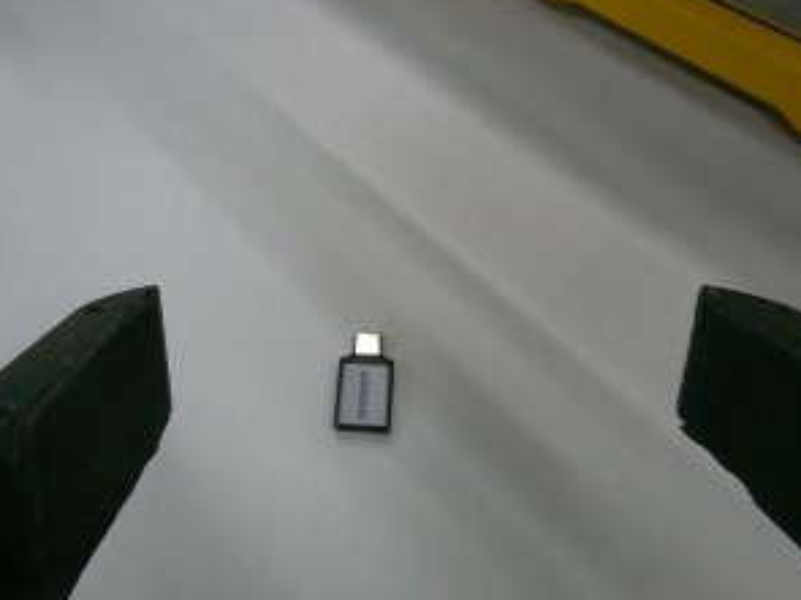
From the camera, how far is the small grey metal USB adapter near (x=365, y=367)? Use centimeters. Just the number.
15.4
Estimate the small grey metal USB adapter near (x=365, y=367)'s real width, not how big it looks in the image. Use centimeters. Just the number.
1.4
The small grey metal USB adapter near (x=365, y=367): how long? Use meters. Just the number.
0.025
